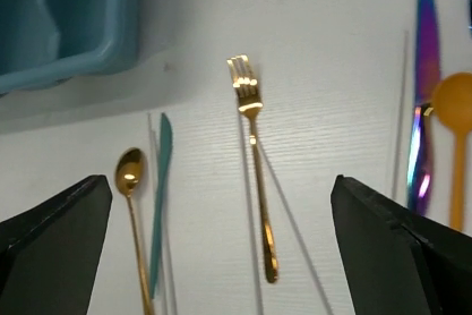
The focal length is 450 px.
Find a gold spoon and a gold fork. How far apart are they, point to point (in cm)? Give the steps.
Gold spoon: at (129, 168), depth ~ 48.2 cm
Gold fork: at (246, 83), depth ~ 43.9 cm
Difference in the image plane ~ 15.1 cm
Depth difference = 48.2 - 43.9 = 4.3 cm
Total distance = sqrt(difference in the image plane**2 + depth difference**2) = sqrt(15.1**2 + 4.3**2) = 15.7 cm
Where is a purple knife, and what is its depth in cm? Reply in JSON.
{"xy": [427, 32], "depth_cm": 36.8}
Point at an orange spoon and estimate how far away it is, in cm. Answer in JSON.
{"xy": [462, 96], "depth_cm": 33.6}
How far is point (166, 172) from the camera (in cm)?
46.7
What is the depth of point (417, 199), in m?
0.34
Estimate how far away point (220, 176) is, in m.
0.44
